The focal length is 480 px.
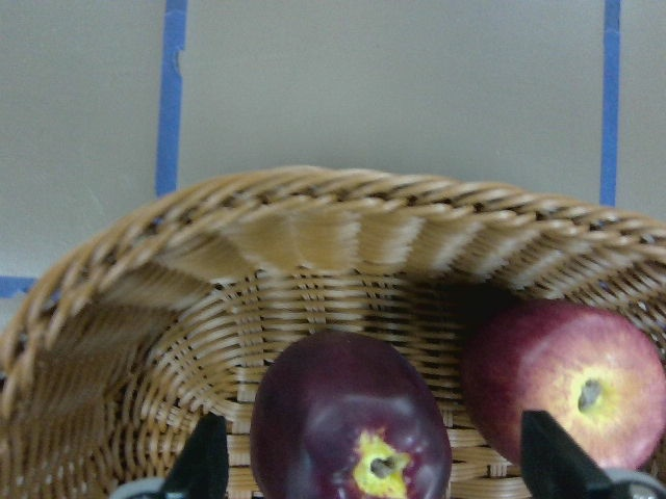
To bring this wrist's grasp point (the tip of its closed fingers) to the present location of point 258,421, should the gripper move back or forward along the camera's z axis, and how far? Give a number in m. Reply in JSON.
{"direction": "forward", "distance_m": 0.026}

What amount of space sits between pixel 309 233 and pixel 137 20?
0.466 feet

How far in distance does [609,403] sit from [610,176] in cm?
14.0

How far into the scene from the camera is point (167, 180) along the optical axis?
0.238m

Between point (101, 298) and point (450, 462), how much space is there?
0.138m

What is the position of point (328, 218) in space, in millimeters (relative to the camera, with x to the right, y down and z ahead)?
(-3, -12, 184)

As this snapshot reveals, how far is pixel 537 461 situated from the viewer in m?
0.133

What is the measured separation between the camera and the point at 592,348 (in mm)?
196

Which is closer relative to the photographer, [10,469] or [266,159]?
[10,469]

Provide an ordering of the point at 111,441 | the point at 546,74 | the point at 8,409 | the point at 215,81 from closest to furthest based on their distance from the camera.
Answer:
1. the point at 8,409
2. the point at 111,441
3. the point at 215,81
4. the point at 546,74

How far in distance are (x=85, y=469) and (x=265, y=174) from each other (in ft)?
0.443

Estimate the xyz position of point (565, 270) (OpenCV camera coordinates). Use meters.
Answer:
(0.105, 0.010, 0.220)

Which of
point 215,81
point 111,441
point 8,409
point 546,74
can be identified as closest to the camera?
point 8,409

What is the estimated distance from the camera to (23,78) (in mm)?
229

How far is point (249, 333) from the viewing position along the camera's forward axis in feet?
0.744

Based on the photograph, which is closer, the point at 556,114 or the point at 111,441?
the point at 111,441

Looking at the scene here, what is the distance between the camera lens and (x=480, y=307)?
24.1cm

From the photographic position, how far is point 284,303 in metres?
0.229

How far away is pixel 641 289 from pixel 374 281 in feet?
0.395

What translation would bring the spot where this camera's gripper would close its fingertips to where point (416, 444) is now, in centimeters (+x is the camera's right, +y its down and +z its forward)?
(1.7, 1.0, 0.9)

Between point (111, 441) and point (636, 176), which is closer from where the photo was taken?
point (111, 441)

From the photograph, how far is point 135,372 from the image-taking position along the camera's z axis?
0.693 ft

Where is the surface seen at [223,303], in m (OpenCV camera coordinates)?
(-0.052, 0.025, 0.225)

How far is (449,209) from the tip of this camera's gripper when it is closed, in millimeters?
81

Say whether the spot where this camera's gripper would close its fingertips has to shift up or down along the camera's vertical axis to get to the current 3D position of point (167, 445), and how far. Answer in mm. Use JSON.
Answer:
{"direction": "down", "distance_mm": 30}

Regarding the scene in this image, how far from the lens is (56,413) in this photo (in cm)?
17.5

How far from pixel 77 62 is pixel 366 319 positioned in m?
0.187
